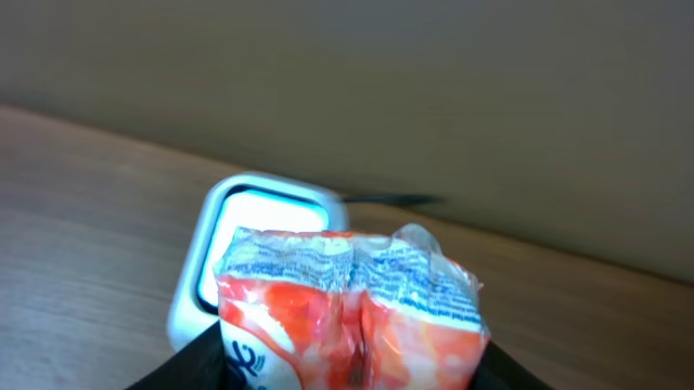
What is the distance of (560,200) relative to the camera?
1.038ft

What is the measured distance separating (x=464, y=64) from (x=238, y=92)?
0.593ft

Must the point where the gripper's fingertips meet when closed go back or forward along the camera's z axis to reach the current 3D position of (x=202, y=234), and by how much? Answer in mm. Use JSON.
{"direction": "forward", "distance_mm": 127}

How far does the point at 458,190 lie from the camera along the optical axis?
1.101ft

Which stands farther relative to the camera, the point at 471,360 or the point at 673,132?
the point at 673,132

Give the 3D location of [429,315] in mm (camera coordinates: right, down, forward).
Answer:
(16, 22, 63)

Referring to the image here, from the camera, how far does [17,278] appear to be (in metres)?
0.263

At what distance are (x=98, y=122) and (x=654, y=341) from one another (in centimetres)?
58.5

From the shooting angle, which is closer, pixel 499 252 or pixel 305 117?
pixel 305 117

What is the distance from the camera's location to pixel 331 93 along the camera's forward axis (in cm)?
27.6

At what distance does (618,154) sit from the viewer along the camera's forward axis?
0.264m

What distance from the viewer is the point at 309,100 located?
11.26 inches

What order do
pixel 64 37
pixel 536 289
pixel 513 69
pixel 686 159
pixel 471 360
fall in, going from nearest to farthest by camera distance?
pixel 471 360
pixel 513 69
pixel 686 159
pixel 64 37
pixel 536 289

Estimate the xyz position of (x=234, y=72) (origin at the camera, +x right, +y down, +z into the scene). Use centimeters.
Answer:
(-8.6, -9.7, 27.8)

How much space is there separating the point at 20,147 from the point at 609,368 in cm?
56.6

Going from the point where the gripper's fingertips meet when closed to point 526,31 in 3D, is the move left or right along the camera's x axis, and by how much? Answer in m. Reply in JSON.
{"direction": "right", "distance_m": 0.108}

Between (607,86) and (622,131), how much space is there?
0.148 feet

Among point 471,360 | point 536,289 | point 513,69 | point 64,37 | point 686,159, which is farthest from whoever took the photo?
point 536,289

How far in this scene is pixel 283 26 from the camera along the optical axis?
23.8 cm

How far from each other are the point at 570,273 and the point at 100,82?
0.486 metres

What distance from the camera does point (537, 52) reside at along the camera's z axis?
8.45 inches

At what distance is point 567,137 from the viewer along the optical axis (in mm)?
261

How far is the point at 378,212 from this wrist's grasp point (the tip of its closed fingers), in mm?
259

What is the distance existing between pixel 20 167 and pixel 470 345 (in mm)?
405

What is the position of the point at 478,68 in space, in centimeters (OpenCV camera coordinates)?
(9.0, -8.3, 23.2)

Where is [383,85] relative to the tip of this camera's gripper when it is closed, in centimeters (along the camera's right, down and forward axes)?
(2.9, -11.5, 16.4)
